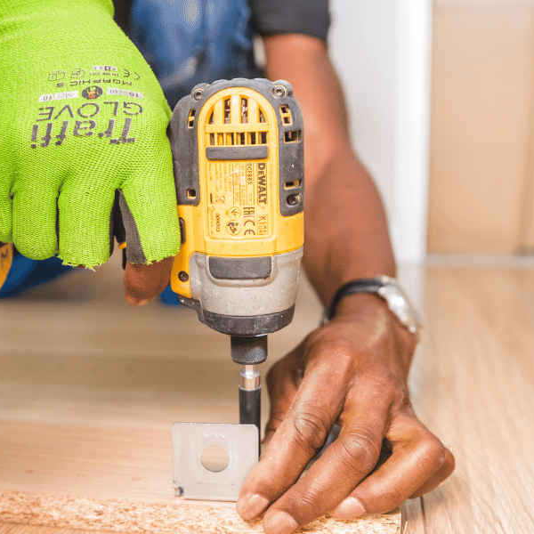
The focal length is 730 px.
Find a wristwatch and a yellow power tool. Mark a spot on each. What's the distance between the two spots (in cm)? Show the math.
Wristwatch: at (385, 294), depth ≈ 47.4 cm
Yellow power tool: at (238, 214), depth ≈ 34.0 cm
Gap across the image ≈ 10.9 cm
Depth gap = 47.4 - 34.0 = 13.4 cm
Straight-line distance = sqrt(gap across the image^2 + depth gap^2) = sqrt(10.9^2 + 13.4^2) = 17.3 cm
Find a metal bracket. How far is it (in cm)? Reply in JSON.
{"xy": [201, 448], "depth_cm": 37.6}
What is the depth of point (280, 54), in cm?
56.3
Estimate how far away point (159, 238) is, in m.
0.35
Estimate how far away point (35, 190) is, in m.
0.35
